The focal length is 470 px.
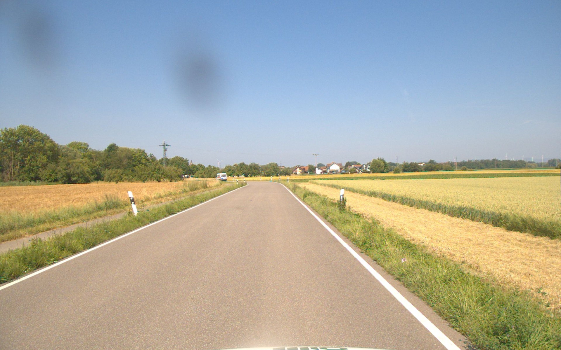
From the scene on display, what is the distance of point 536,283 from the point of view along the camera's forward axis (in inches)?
314

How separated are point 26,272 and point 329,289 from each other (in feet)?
16.8

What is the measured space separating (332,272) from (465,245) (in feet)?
20.5

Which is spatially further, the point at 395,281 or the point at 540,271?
the point at 540,271

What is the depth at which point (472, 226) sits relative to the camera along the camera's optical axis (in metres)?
17.5

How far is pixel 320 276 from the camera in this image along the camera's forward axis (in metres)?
7.02

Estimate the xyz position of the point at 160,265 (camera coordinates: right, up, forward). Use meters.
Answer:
(-2.15, -1.53, 8.11)

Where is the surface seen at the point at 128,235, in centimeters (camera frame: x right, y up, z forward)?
(-424, -164, 1278)

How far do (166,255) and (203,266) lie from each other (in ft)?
5.66

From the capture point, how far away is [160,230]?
13.6 m

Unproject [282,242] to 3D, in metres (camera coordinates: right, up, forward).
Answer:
(-0.07, -1.51, 10.61)

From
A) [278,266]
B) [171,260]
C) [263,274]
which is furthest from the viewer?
[171,260]

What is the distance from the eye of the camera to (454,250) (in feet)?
37.4

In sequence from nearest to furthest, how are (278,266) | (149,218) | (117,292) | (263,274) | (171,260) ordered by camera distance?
1. (117,292)
2. (263,274)
3. (278,266)
4. (171,260)
5. (149,218)

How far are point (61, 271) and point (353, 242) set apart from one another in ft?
19.7

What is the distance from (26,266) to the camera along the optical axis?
806 cm

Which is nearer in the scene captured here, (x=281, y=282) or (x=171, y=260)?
(x=281, y=282)

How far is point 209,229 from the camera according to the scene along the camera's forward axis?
530 inches

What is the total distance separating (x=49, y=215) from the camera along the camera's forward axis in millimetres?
19667

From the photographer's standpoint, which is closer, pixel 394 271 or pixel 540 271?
pixel 394 271

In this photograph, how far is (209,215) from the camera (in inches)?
719

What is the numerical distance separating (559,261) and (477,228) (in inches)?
269

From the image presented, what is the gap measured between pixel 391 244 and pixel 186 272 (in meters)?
3.55
